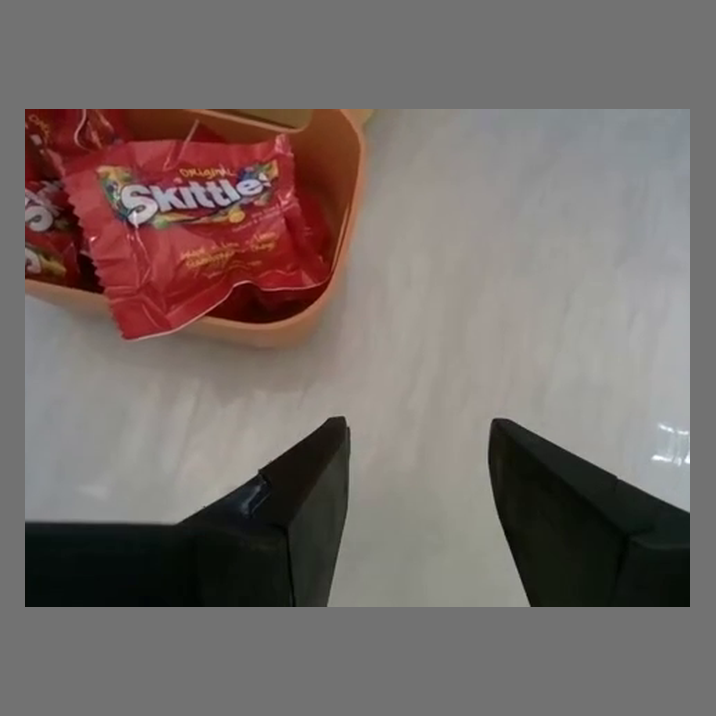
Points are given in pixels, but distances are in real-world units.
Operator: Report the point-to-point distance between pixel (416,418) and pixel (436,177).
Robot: 135 mm
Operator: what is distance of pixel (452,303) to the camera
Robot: 231 mm
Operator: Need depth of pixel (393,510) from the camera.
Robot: 202 mm
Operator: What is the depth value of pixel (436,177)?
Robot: 249 mm
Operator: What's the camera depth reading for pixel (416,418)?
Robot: 214 mm
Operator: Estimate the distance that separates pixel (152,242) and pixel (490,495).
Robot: 176 mm
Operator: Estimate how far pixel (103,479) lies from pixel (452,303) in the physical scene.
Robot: 183 mm
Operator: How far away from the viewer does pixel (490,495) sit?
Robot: 208 mm
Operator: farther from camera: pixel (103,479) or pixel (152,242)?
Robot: pixel (103,479)
